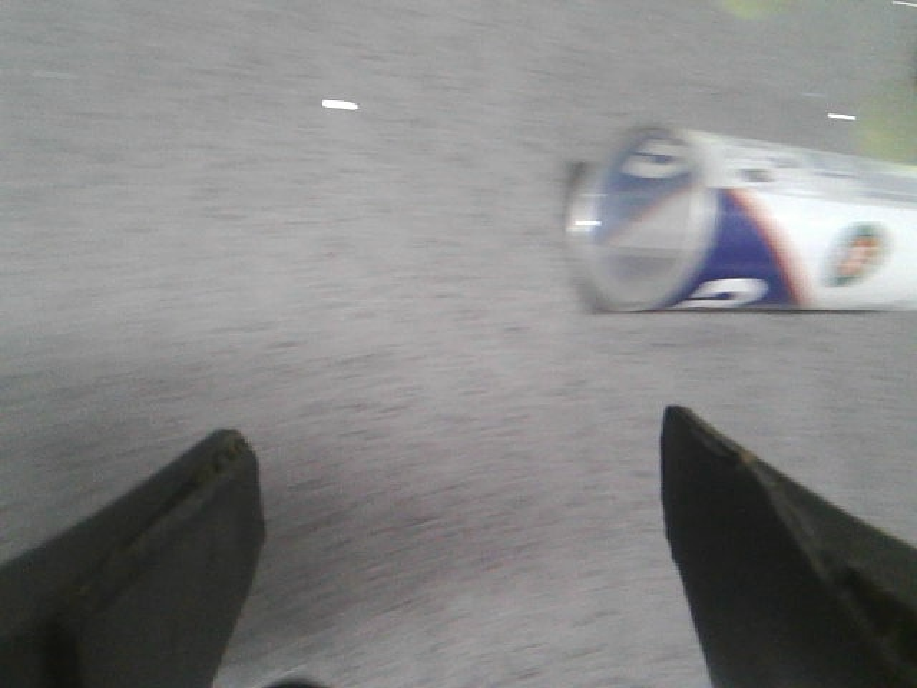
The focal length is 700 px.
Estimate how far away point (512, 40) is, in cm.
35.9
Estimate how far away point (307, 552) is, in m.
0.23
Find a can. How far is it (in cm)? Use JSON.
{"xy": [692, 218], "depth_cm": 26.8}
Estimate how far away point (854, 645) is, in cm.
6.7
